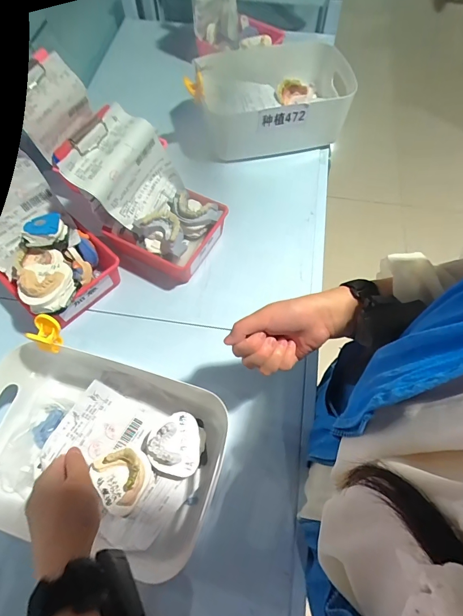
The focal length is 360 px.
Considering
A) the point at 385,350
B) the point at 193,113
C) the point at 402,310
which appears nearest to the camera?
the point at 385,350

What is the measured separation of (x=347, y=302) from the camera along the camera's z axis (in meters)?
0.402

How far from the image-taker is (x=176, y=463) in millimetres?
477

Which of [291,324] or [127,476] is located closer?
[291,324]

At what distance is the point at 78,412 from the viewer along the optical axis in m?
0.521

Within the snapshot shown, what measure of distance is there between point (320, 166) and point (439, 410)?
71.5cm

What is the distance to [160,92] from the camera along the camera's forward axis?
3.717 feet

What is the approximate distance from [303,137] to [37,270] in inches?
24.07

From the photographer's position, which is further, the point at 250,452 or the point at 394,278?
the point at 250,452

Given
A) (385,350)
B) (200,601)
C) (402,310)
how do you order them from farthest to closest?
(200,601) > (402,310) > (385,350)

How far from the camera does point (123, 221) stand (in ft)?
2.011

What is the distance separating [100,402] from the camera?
0.525m

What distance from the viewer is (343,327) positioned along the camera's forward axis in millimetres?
406

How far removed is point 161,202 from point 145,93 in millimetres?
713

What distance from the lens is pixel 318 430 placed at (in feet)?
1.545

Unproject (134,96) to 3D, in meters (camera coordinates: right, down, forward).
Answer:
(-0.315, -0.689, 1.184)

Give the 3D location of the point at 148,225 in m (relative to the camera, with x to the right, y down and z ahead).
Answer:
(-0.139, -0.138, 0.608)

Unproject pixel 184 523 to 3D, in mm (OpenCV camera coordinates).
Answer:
(-62, 287, 485)

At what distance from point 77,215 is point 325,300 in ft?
1.996

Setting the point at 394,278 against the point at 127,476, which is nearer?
the point at 394,278

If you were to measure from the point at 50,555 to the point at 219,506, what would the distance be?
26.2 centimetres

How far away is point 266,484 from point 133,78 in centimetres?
120.5

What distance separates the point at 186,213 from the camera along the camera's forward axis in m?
0.627
